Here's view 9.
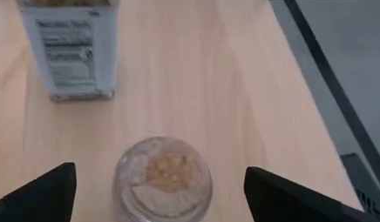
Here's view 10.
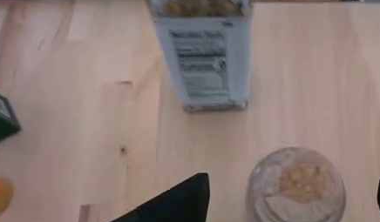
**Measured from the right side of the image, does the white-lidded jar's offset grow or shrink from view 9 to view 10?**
shrink

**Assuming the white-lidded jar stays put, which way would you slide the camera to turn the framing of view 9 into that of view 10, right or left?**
left

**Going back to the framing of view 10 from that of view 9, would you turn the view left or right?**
left

